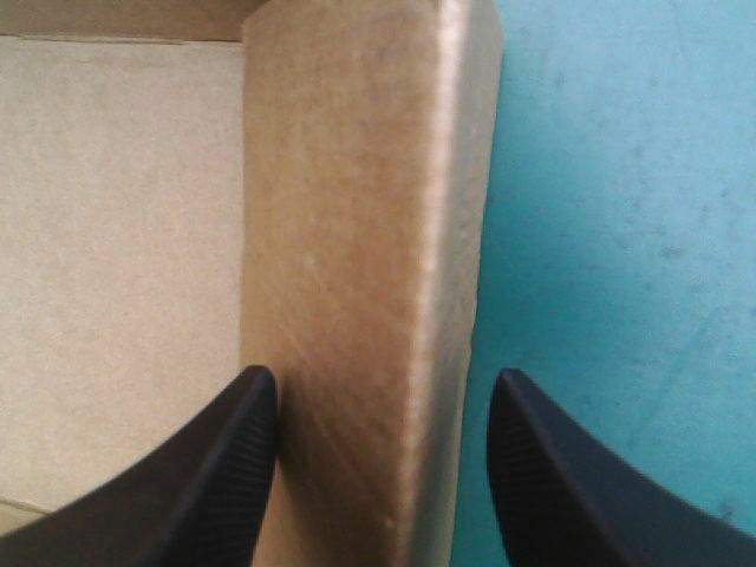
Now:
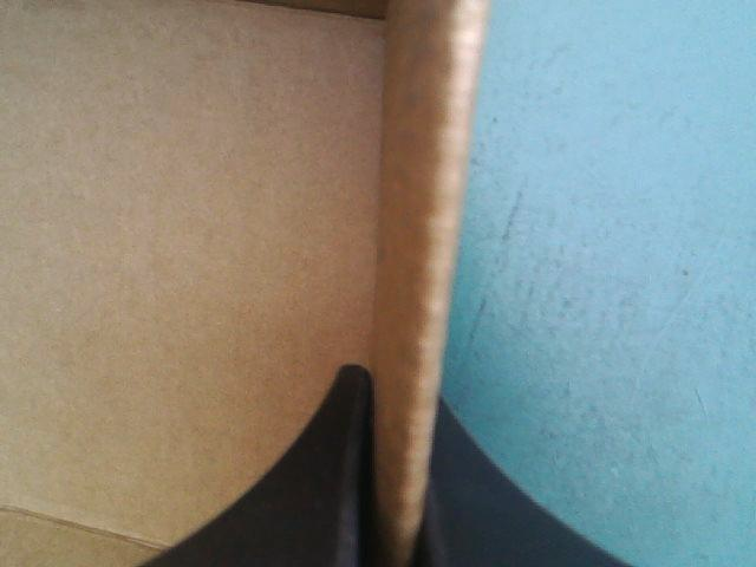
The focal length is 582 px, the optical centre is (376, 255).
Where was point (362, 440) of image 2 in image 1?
on the gripper
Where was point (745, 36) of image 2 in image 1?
out of view
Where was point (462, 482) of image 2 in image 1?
on the gripper
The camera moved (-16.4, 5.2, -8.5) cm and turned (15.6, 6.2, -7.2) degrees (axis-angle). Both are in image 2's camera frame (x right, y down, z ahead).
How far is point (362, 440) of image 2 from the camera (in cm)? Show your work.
Same point in image 1: it moves with the camera, so can't triangulate
Depth by eye ≈ 9.1 cm
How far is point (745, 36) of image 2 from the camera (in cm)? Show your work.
Same point in image 1: out of view, so can't triangulate
Depth by eye ≈ 27.2 cm
